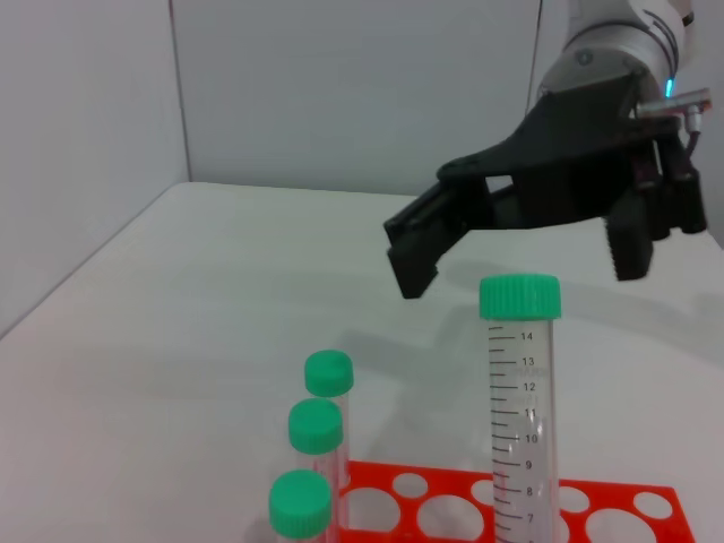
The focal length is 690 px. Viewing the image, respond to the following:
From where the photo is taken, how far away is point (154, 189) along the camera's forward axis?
745 millimetres

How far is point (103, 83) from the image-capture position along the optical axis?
0.619 meters

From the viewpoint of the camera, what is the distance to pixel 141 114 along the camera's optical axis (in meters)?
0.696

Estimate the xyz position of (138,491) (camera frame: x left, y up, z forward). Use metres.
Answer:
(0.120, -0.121, 0.386)

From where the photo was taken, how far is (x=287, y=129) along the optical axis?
78.6cm

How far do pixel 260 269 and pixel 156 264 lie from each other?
94 mm

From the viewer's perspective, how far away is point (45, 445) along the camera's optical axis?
0.417 metres

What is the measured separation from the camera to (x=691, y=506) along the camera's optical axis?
38.3 centimetres

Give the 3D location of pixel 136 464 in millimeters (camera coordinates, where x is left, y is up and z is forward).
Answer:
(127, -111, 404)

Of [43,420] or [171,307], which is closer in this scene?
[43,420]

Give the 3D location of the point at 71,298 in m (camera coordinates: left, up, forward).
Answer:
(0.231, -0.019, 0.568)

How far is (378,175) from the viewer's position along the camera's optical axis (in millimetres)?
799

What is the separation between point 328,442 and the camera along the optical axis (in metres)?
0.258

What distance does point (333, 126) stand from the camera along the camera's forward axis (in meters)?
0.778

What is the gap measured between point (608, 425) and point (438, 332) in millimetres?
142

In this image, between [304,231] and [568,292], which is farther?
[304,231]

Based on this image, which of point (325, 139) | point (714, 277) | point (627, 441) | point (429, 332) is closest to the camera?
point (627, 441)

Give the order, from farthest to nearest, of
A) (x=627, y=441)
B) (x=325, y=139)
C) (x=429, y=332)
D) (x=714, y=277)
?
(x=325, y=139), (x=714, y=277), (x=429, y=332), (x=627, y=441)

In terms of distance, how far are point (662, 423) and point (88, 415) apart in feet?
1.197

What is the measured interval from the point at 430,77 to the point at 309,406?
550 millimetres

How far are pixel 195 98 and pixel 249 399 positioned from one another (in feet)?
1.460

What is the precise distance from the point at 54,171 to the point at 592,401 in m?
0.445
